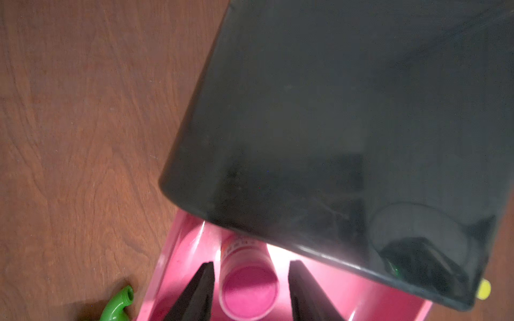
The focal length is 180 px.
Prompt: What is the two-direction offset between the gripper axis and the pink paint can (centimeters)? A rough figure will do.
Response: left: 0 centimetres, down: 1 centimetre

